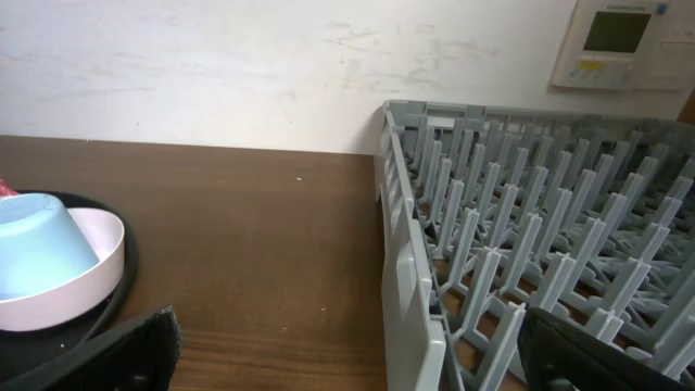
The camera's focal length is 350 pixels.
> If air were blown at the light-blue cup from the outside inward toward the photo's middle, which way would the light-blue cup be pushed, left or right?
right
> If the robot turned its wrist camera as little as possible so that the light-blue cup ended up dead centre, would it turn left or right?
left
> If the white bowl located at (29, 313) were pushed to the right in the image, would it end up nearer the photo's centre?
yes
